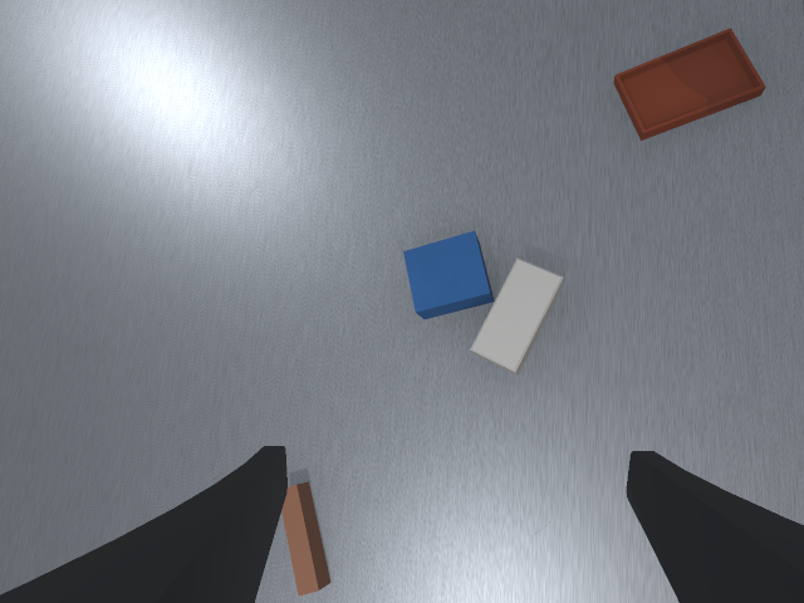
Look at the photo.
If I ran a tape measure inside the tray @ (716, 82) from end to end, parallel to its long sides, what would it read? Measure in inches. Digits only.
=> 3.2
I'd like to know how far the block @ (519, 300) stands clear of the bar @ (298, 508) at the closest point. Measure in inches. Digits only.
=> 6.5
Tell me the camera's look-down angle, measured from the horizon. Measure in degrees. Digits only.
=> 68
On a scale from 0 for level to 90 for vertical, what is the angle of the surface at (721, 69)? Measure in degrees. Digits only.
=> 0
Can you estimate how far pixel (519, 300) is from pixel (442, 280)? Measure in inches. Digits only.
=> 2.3
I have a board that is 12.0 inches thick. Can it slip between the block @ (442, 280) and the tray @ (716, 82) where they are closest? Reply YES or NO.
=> NO
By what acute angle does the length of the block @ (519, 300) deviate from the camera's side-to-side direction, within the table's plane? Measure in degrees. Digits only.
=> 61
